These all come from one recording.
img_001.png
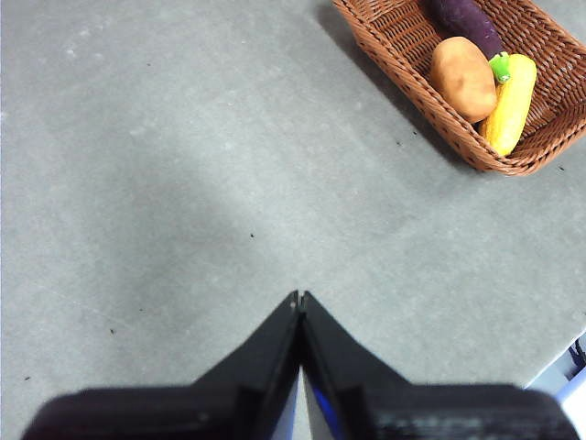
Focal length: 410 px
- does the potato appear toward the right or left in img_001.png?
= right
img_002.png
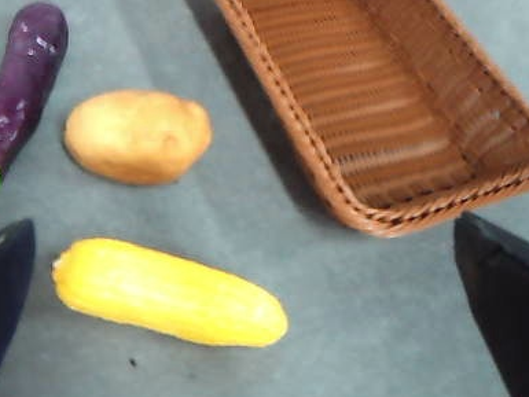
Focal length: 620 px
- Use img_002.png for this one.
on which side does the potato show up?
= left
